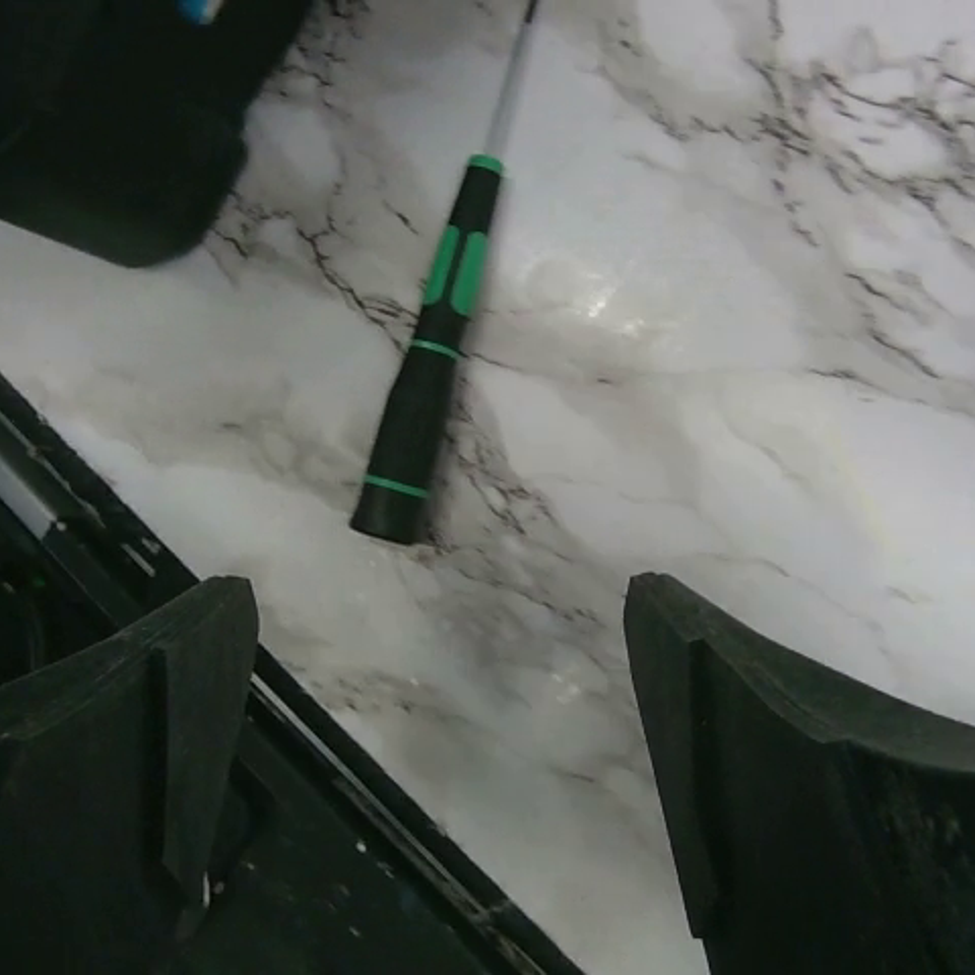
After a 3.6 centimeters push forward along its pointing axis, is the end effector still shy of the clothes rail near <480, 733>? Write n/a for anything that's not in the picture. n/a
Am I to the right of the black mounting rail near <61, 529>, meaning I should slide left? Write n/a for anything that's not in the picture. Yes
